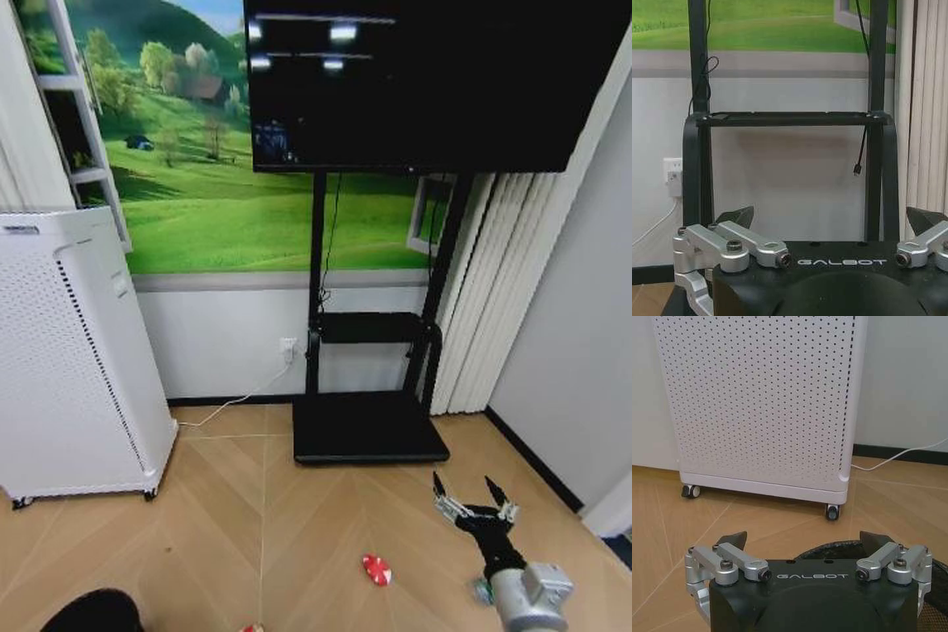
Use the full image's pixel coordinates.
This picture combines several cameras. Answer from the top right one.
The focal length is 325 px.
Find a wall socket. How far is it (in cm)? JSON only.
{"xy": [674, 172], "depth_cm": 101.9}
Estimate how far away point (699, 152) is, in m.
0.81
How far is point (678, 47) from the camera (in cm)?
97.9
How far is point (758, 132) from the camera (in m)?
1.06
